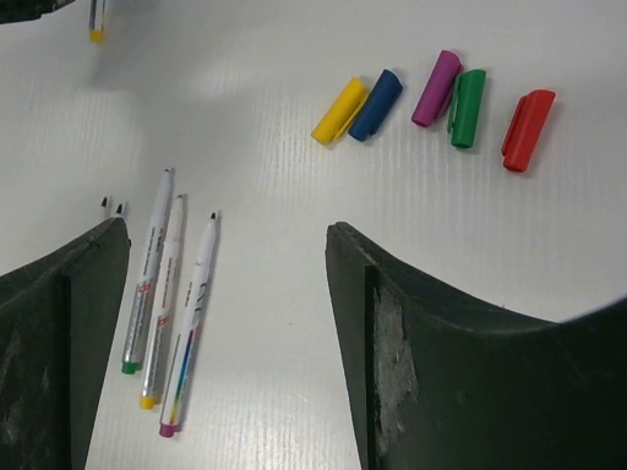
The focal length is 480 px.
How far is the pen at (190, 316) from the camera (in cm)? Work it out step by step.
Physical span: about 13.1 cm
Endpoints: (166, 436), (212, 213)
Span in pixels = sqrt((212 - 166)^2 + (436 - 213)^2) = 228 px
Distance = focal length * physical span / span in pixels = 480 * 13.1 / 228 = 27.6 cm
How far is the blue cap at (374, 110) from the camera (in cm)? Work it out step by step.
Physical span: about 4.0 cm
Endpoints: (358, 138), (395, 76)
Span in pixels = sqrt((395 - 358)^2 + (138 - 76)^2) = 72 px
Distance = focal length * physical span / span in pixels = 480 * 4.0 / 72 = 26.7 cm
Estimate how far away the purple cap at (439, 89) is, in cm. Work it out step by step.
Physical span: about 4.2 cm
Endpoints: (423, 127), (455, 55)
Span in pixels = sqrt((455 - 423)^2 + (127 - 55)^2) = 79 px
Distance = focal length * physical span / span in pixels = 480 * 4.2 / 79 = 25.5 cm
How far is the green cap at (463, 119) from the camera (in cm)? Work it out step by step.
Physical span: about 4.1 cm
Endpoints: (458, 147), (472, 70)
Span in pixels = sqrt((472 - 458)^2 + (147 - 70)^2) = 78 px
Distance = focal length * physical span / span in pixels = 480 * 4.1 / 78 = 25.2 cm
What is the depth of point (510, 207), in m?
0.238
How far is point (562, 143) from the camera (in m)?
0.234
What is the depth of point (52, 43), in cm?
39.8
